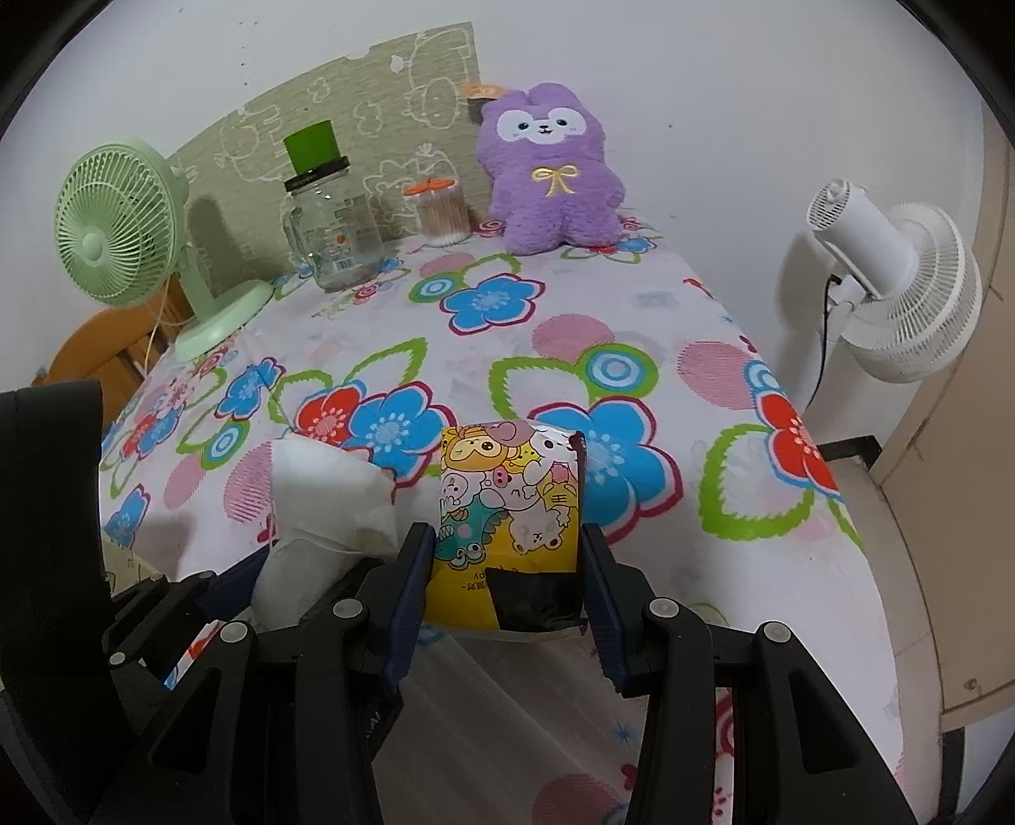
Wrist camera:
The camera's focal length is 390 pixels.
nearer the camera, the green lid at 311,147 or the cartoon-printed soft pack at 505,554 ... the cartoon-printed soft pack
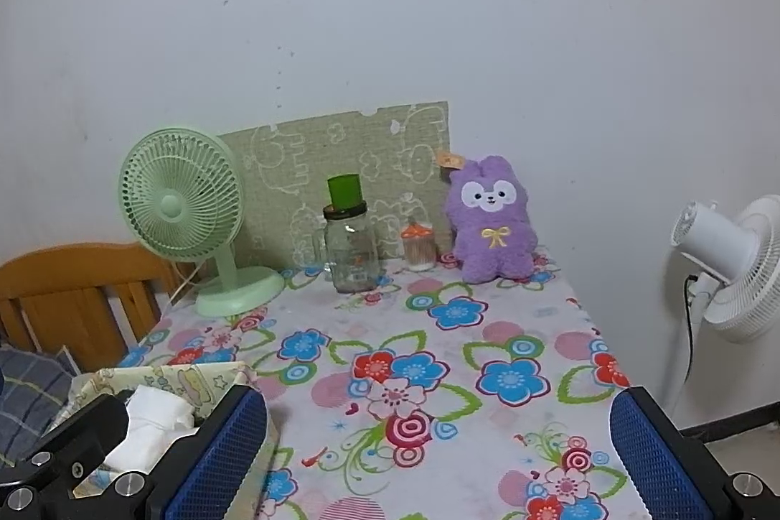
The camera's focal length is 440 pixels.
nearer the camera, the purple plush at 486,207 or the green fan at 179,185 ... the green fan
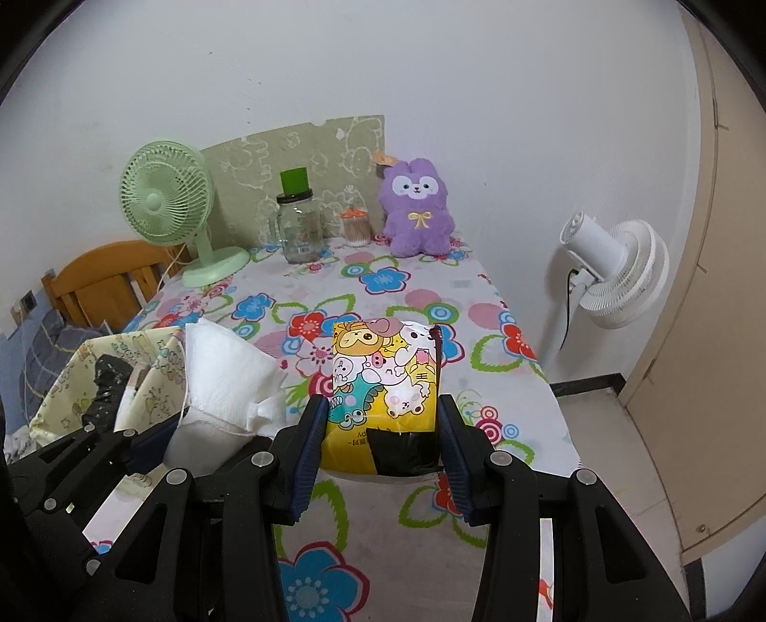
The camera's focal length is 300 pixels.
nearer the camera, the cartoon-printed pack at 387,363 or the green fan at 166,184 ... the cartoon-printed pack
